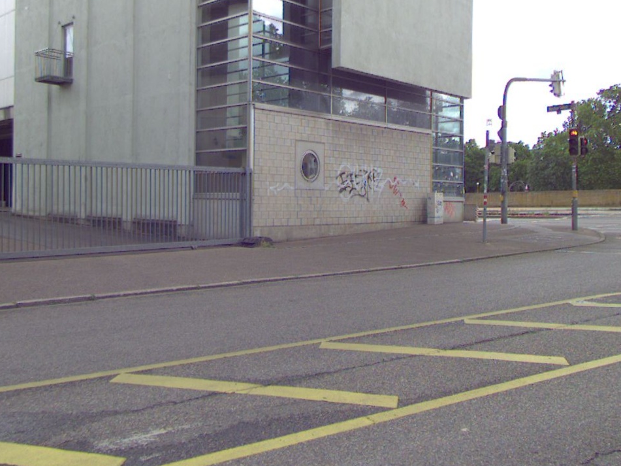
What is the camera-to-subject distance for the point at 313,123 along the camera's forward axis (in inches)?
766

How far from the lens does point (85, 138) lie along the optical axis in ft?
74.1

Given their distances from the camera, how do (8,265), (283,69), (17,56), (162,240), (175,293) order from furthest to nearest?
(17,56), (283,69), (162,240), (8,265), (175,293)

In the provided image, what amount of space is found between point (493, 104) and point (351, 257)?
15843 millimetres

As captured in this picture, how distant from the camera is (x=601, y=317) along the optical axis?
745 centimetres

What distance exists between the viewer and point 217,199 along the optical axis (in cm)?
1806

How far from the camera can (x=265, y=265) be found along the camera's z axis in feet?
40.3

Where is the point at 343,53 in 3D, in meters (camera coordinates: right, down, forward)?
(0.97, -5.01, 18.64)

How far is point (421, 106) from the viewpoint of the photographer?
24.2 metres

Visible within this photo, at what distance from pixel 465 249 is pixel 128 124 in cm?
1149

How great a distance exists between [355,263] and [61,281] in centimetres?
571

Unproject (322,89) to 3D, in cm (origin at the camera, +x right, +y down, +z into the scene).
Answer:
(37, -426, 1968)

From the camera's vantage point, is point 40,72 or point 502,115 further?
point 502,115

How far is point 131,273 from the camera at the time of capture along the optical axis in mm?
10822

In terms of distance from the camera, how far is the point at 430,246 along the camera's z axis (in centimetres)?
1618

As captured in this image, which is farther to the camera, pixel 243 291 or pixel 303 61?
pixel 303 61

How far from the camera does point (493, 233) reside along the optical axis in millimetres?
18700

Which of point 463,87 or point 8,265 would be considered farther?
point 463,87

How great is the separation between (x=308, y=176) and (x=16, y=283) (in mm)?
11138

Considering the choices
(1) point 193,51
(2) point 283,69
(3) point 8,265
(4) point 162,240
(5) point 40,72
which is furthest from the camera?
(5) point 40,72

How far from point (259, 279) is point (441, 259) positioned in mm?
4718

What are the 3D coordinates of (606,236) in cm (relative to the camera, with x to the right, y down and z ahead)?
(816, 5, 1872)

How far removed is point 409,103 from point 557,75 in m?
11.7
